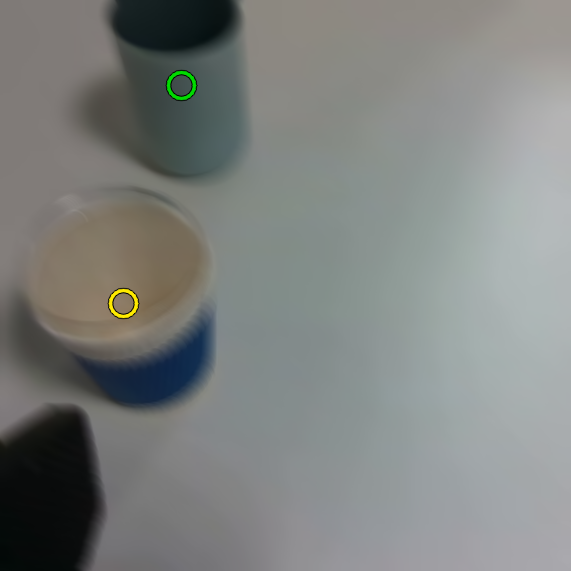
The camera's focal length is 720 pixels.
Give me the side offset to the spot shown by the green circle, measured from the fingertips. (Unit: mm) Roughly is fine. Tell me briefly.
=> From here, 99mm to the left.
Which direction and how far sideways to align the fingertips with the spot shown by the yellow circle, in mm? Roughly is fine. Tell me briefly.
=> About 116mm to the left, I think.
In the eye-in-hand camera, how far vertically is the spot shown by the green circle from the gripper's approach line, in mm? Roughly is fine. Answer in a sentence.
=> That's 24mm up, gripper frame.
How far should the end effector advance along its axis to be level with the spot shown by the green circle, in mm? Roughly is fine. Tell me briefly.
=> 296mm.
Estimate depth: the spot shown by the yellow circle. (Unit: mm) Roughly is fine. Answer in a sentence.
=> Its depth is about 335mm.
